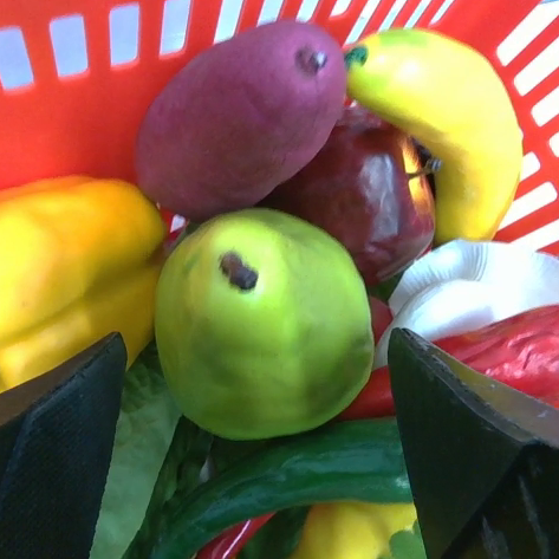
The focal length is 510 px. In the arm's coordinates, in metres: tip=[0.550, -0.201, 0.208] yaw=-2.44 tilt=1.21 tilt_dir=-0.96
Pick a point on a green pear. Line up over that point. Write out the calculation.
Green pear: pixel (264, 335)
Spot straight below the gripper: (260, 341)
Error right in the picture ~ -0.004 m
Error up in the picture ~ -0.003 m
Picture right, in the arm's axes = (cos(yaw), sin(yaw)) = (cos(-2.44), sin(-2.44)) = (-0.764, -0.645)
Picture up, in the arm's axes = (-sin(yaw), cos(yaw)) = (0.645, -0.764)
Move = error right * picture right + error up * picture up = -0.004 * (-0.764, -0.645) + (-0.003) * (0.645, -0.764) = (0.001, 0.005) m
Target = tip + move = (0.550, -0.201) + (0.001, 0.005) = (0.551, -0.196) m
Distance to move = sqrt(0.001**2 + 0.005**2) = 0.005 m
Already lined up (within 0.02 m)? 0.005 < 0.02, so yes
